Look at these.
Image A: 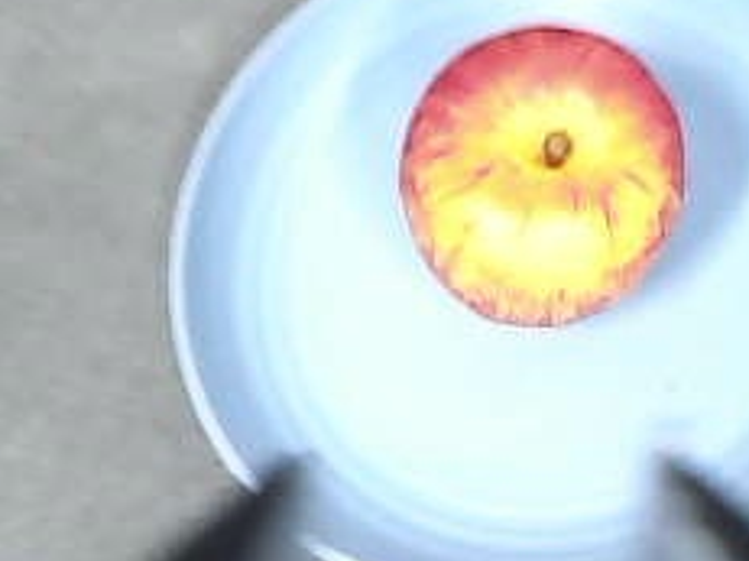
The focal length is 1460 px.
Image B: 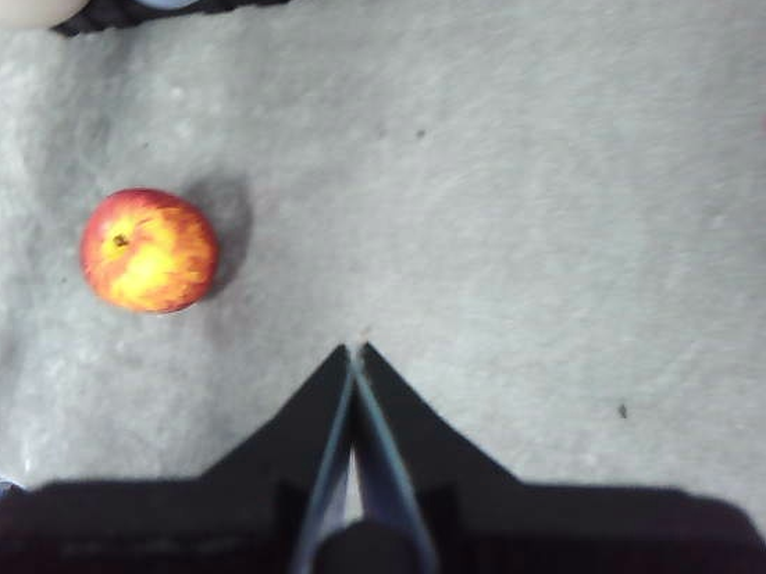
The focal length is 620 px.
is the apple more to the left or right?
left
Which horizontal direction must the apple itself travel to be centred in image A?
left
